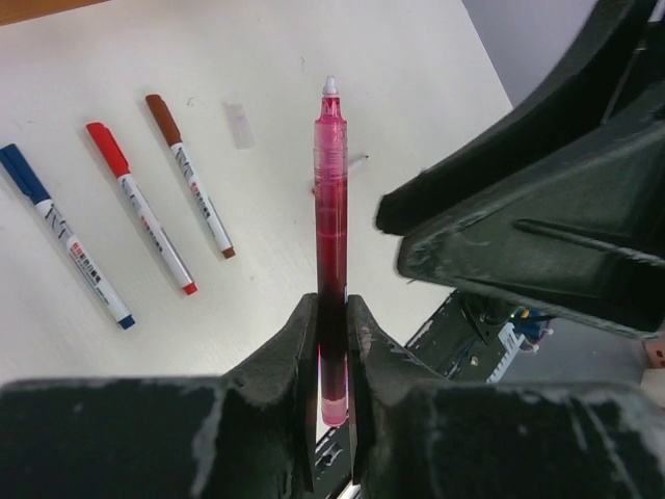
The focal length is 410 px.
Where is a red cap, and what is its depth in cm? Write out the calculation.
Location: (100, 134)
Edge pixels: (94, 123), (124, 174)
Size in the image = sqrt((124 - 94)^2 + (174 - 123)^2) = 59 px
Real size ≈ 4.1 cm
Depth = focal length * real size / size in the image = 410 * 4.1 / 59 = 28.5 cm
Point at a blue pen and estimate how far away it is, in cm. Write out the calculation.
Location: (17, 166)
Edge pixels: (4, 147), (127, 327)
Size in the image = sqrt((127 - 4)^2 + (327 - 147)^2) = 218 px
Real size ≈ 13.7 cm
Depth = focal length * real size / size in the image = 410 * 13.7 / 218 = 25.8 cm
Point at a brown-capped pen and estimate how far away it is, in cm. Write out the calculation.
Location: (160, 111)
Edge pixels: (152, 94), (231, 257)
Size in the image = sqrt((231 - 152)^2 + (257 - 94)^2) = 181 px
Real size ≈ 14.0 cm
Depth = focal length * real size / size in the image = 410 * 14.0 / 181 = 31.7 cm
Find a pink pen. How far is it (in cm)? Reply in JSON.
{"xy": [330, 172], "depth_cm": 11.3}
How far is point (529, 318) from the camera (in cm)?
55.6
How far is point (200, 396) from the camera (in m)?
0.03
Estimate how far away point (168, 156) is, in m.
0.32
